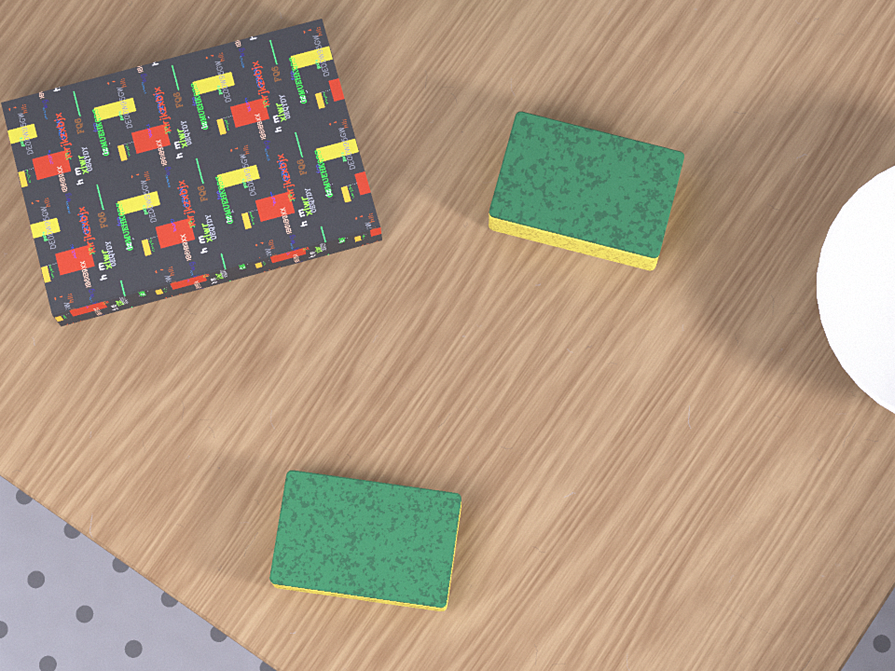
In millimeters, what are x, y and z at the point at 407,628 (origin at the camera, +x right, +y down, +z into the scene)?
(-25, 182, 1337)

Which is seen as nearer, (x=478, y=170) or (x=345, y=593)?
(x=345, y=593)

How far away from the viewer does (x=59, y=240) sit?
1365mm

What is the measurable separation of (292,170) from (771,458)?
0.354m

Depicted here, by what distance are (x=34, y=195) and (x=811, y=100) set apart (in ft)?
1.663

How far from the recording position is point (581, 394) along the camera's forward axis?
1.370m

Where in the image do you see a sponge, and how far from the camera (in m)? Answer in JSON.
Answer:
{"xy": [585, 190], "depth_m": 1.364}

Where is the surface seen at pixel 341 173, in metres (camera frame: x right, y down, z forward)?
(-0.067, -0.103, 1.374)

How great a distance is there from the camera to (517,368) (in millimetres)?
1374

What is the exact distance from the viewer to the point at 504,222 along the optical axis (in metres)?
1.369

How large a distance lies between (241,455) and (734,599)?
0.321 metres

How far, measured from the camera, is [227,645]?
82.39 inches

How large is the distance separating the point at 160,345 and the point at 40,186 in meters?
0.126

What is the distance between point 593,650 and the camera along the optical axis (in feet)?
4.371

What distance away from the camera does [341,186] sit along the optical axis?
4.500ft

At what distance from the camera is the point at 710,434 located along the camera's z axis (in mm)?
1363
